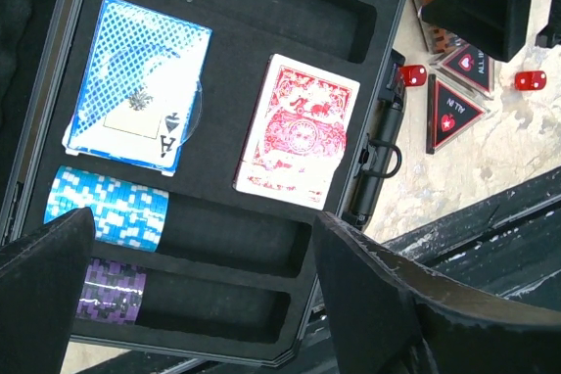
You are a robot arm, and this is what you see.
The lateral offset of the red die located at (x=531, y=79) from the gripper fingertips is 0.283 meters right.
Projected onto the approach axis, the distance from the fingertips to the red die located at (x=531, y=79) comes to 0.216 meters.
